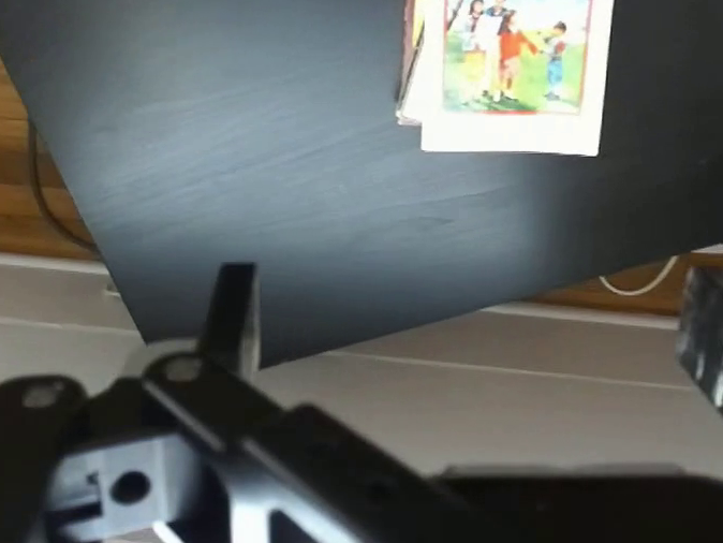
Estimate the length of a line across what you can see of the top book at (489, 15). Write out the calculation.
Physical size ≈ 15.2 cm
Edge pixels: (405, 10), (611, 24)
Size in pixels = √((611 − 405)² + (24 − 10)²) = 206 px
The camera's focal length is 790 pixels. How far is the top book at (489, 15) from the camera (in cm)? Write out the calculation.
Distance = focal length × physical size / size in pixels = 790 × 15.2 / 206 = 58.3 cm
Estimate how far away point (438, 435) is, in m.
0.995
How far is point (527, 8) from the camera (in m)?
0.584
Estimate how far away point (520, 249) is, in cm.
70.0
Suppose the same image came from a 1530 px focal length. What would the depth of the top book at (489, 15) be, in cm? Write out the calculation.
Distance = focal length × physical size / size in pixels = 1530 × 15.2 / 206 = 112.9 cm
